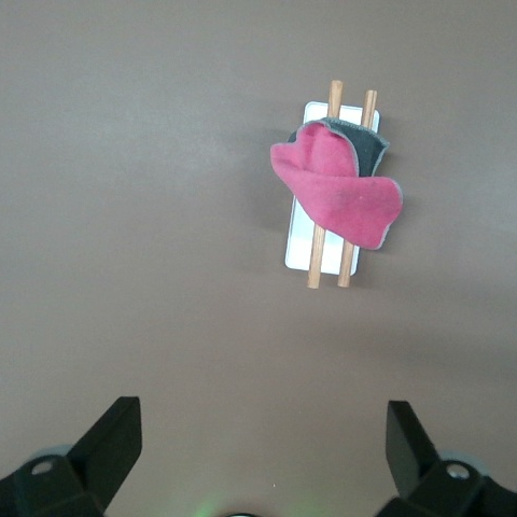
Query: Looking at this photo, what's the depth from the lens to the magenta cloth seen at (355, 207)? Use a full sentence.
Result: The scene depth at the magenta cloth is 496 mm.
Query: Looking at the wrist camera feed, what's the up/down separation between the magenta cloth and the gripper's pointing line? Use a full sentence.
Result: In the tool frame, the up-or-down offset from the tool line to the magenta cloth is 99 mm up.
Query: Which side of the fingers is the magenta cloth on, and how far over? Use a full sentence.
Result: Laterally, the magenta cloth lies away from the gripper tips by 87 mm right.
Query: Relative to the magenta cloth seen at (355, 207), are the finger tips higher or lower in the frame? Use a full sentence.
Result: The finger tips are lower in the frame.
